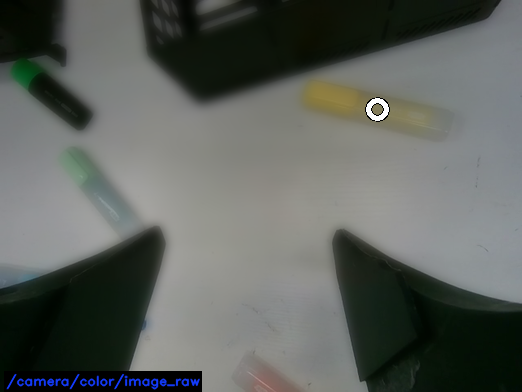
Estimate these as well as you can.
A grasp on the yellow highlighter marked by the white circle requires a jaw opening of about 1.0 inches.
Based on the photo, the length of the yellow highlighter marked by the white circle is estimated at 4.7 inches.
